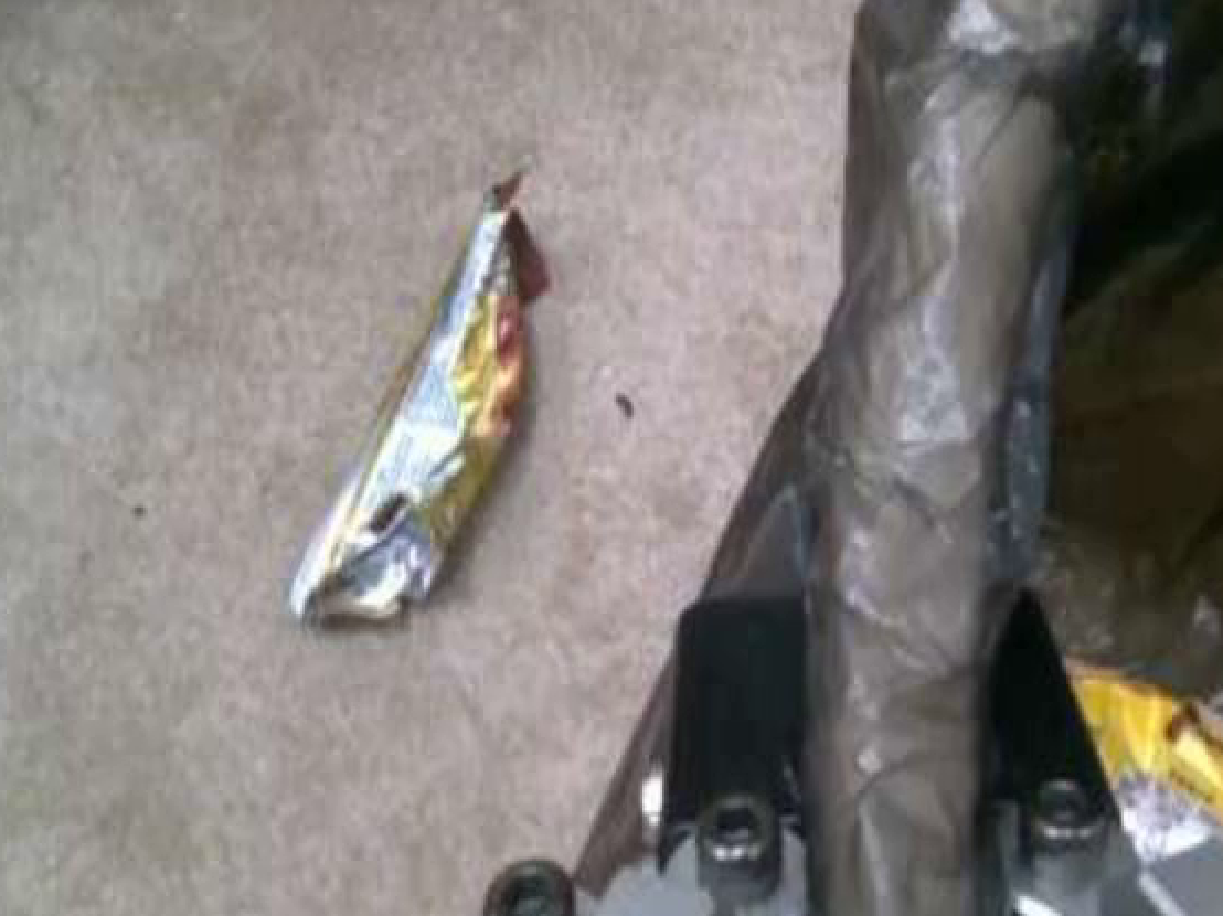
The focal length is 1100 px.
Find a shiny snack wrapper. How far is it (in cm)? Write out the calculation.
Position in the image: (442, 422)
Edges: (343, 619), (535, 246)
Size in the image = sqrt((535 - 343)**2 + (619 - 246)**2) = 420 px
Real size ~ 18.6 cm
Depth = focal length * real size / size in the image = 1100 * 18.6 / 420 = 48.7 cm
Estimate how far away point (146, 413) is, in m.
0.51
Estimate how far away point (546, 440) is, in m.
0.52
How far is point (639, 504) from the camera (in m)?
0.50
